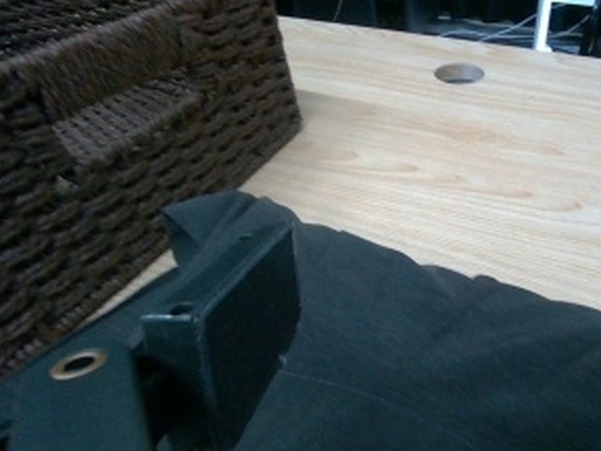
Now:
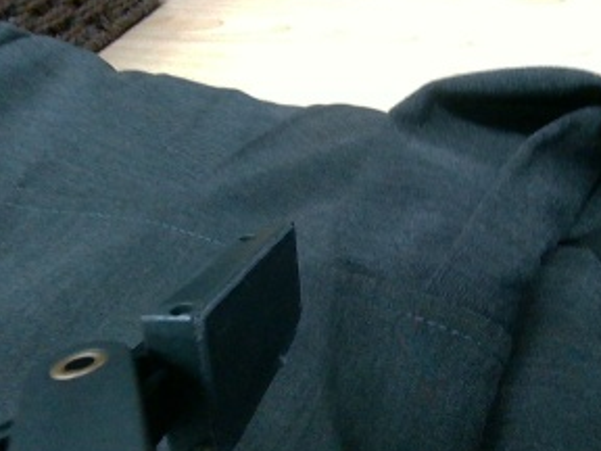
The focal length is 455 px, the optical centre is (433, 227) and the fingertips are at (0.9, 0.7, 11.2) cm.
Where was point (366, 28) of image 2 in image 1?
[481, 177]
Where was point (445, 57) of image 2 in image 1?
[551, 223]
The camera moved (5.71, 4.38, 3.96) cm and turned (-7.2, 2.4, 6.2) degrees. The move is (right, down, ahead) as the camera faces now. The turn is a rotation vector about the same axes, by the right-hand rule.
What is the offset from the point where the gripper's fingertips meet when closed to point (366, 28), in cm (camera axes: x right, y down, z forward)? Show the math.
Same point in image 1: (481, 177)
Lens distortion: small
With the camera's turn undone = (481, 177) rotated by (7.2, -2.4, -6.2) degrees = (454, 114)
Parallax in x = 454 − 366 = 88 px
Pixels from centre = 454 − 433 = 21 px
Depth = (focal length × move right − pixels from centre × move ahead) / parallax = (455 × 5.71 − 21 × 3.96) / 88 = (2598.05 − 83.16) / 88 = 2514.89 / 88 = 28.6 cm
Right of the camera = (x − centre x) × depth / focal length = (366 − 433) × 28.6 / 455 = -4.2 cm
Down from the camera = (y − centre y) × depth / focal length = (28 − 227) × 28.6 / 455 = -12.5 cm
From the fingertips = (right, down, depth) − fingertips = (-4.2, -12.5, 28.6) − (0.9, 0.7, 11.2) = (-5.1, -13.2, 17.4) cm
Is that point where the fingertips would close? no
